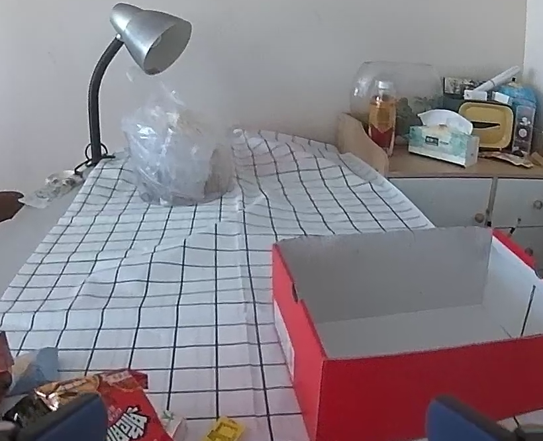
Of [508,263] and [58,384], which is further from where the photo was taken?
[508,263]

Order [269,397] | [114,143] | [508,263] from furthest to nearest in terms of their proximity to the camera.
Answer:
[114,143], [508,263], [269,397]

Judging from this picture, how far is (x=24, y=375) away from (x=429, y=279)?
1.585 ft

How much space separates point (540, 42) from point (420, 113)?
0.49 m

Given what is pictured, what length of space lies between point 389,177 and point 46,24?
3.160ft

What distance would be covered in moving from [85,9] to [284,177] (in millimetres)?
696

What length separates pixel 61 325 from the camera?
569 millimetres

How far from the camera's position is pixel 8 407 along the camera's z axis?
42.6 cm

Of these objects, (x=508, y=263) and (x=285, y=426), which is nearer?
(x=285, y=426)

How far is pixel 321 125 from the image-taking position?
1374mm

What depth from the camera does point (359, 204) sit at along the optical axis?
3.169 ft

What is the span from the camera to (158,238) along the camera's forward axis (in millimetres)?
812

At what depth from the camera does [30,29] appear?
1.14 metres

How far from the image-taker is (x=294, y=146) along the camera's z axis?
3.972ft

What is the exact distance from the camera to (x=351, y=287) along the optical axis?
0.57 m

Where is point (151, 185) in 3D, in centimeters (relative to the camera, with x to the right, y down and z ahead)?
(-23.5, -7.3, 95.6)

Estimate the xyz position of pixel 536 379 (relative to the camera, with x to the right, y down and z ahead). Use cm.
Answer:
(24.7, 14.1, 39.3)
